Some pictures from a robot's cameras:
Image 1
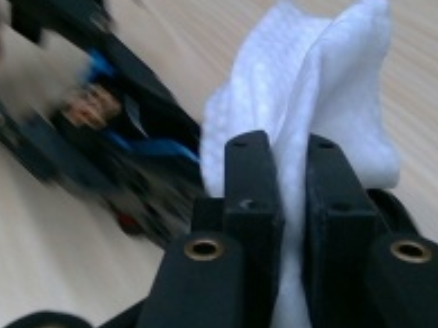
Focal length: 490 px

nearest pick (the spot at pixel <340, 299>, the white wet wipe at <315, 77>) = the spot at pixel <340, 299>
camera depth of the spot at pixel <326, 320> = 3.1in
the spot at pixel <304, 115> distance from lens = 4.1in
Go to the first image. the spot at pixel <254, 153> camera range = 3.6in
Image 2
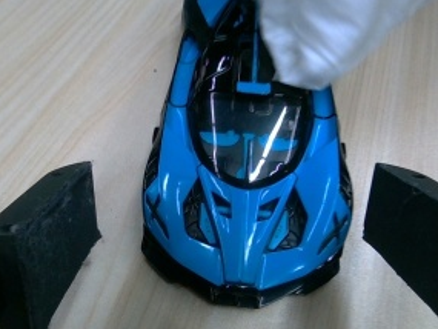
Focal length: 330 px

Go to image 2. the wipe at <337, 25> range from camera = 4.0in
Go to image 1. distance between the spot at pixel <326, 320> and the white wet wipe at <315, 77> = 2.2in
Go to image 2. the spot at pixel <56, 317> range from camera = 4.3in
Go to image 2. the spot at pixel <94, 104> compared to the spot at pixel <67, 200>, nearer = the spot at pixel <67, 200>
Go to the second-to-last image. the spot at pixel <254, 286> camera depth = 3.0in
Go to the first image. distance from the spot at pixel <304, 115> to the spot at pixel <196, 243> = 1.8in
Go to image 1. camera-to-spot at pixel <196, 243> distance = 2.8in
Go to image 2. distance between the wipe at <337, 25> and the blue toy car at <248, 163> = 2.0in
